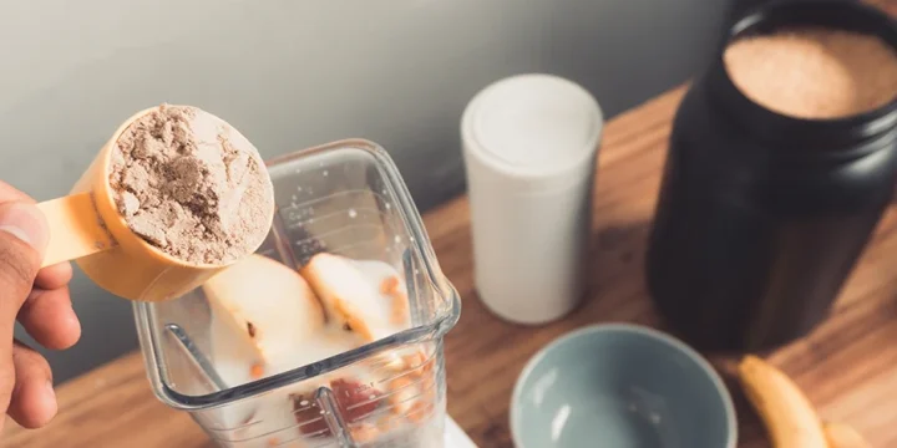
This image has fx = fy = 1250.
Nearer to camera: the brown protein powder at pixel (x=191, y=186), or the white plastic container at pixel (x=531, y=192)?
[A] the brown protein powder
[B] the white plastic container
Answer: A
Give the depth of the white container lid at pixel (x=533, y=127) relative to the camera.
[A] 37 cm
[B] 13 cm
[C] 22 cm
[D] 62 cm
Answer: D
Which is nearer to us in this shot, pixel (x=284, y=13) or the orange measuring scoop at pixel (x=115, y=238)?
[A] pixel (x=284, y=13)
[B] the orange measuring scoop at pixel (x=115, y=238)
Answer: B
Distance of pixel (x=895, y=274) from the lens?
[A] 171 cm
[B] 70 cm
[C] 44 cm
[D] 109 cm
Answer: B
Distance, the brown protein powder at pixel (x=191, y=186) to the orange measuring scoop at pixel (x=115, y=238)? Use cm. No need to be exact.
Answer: 3 cm
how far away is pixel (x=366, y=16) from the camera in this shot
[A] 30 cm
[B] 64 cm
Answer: B
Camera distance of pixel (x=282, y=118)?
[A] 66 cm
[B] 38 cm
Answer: A
